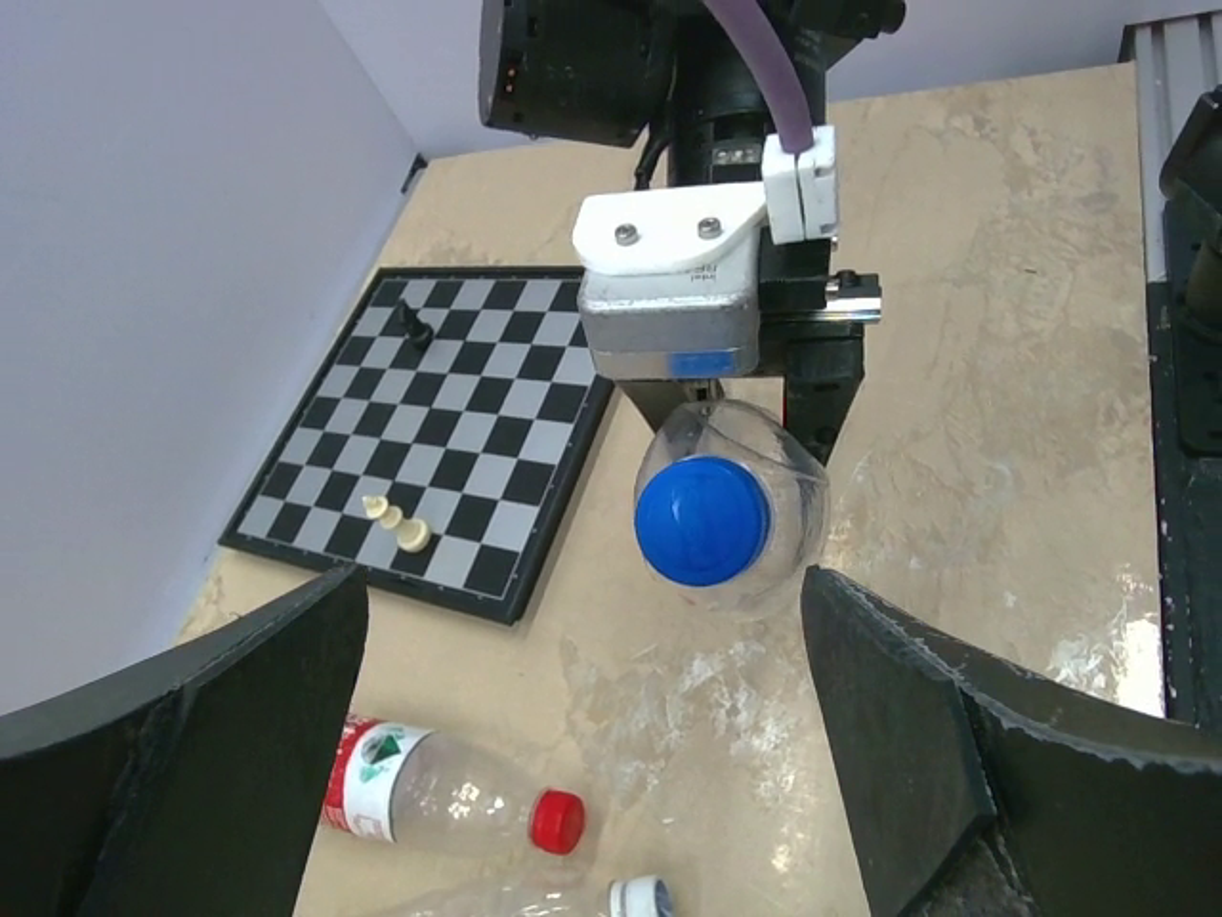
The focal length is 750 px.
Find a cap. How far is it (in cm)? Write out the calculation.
Location: (703, 520)
Edges: (641, 551), (761, 491)
Size in the image = √((761 − 641)² + (551 − 491)²) = 134 px
Physical size ≈ 3.1 cm
Depth = focal length × physical size ÷ size in the image = 750 × 3.1 ÷ 134 = 17.4 cm
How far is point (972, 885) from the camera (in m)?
0.079
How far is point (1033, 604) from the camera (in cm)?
40.9
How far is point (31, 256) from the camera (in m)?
0.550
